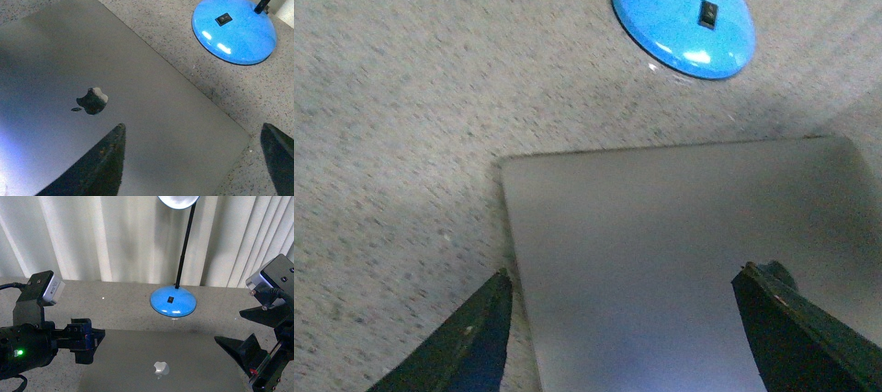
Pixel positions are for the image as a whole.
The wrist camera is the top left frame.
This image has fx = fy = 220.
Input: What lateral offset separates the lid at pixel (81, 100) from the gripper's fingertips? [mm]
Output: left: 107
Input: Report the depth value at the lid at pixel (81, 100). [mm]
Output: 231
